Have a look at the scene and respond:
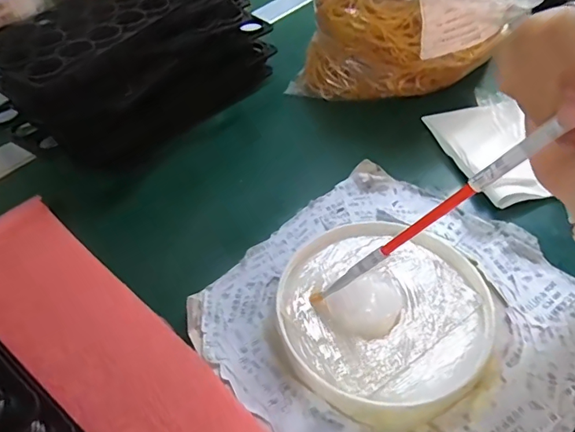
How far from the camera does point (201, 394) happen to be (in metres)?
0.23

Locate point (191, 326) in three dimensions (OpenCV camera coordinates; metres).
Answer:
(-0.057, 0.066, 0.262)

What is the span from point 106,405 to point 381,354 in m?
0.15

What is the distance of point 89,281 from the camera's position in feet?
0.93

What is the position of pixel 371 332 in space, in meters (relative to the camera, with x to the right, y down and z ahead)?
(0.046, 0.064, 0.245)

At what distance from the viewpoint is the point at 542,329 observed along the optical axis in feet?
0.84

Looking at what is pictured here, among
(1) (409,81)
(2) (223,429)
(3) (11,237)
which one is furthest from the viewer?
(1) (409,81)

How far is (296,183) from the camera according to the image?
39.2 cm

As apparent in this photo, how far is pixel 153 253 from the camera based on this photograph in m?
0.32

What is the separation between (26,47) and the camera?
32.7cm

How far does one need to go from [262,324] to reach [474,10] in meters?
0.28

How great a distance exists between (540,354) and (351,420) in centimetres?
11.1

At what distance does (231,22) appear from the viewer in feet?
1.25

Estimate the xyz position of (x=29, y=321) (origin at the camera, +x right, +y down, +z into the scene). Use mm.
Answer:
(-156, 64, 263)

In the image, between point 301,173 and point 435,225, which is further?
point 301,173

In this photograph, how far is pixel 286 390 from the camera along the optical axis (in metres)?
0.24

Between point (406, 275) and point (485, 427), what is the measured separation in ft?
0.30

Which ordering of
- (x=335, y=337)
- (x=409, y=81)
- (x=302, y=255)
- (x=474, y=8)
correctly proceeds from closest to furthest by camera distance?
1. (x=335, y=337)
2. (x=302, y=255)
3. (x=474, y=8)
4. (x=409, y=81)

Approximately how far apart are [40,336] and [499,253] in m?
0.29

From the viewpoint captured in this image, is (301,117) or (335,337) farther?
(301,117)

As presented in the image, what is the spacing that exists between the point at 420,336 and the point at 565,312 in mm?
89

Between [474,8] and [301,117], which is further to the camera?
[301,117]

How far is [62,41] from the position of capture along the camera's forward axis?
0.33 meters
